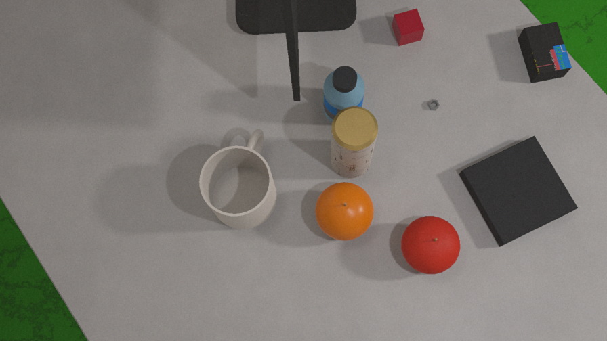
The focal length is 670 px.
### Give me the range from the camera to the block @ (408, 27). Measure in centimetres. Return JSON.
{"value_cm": 90.1}

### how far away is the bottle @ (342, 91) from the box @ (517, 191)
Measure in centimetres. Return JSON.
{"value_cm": 25.8}

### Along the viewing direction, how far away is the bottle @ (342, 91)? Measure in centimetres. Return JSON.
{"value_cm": 81.1}

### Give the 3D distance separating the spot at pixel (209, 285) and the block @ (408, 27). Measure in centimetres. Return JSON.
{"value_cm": 43.0}

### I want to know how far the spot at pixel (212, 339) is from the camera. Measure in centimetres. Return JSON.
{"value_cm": 83.3}

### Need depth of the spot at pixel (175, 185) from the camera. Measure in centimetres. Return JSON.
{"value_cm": 88.7}

